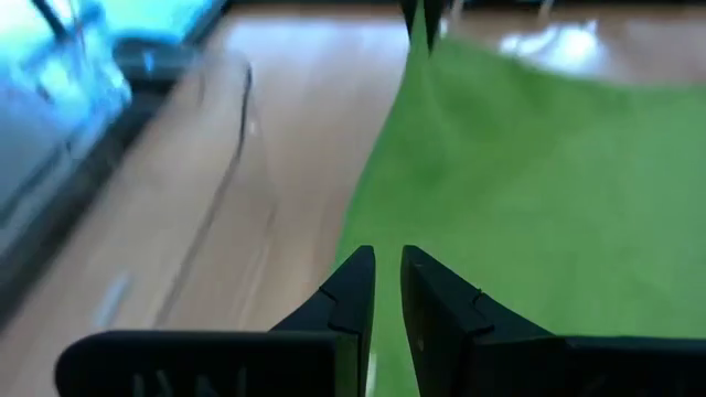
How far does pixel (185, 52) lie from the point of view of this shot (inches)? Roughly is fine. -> Estimated at 17in.
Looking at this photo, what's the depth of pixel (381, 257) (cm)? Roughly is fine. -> The camera is 25cm from pixel (381, 257).
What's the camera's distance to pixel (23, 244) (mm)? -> 269mm.
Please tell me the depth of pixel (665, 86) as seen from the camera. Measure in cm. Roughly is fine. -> It's about 35cm away.
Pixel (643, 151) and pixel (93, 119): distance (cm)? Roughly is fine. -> Approximately 52cm.
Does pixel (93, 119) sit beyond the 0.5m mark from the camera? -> No
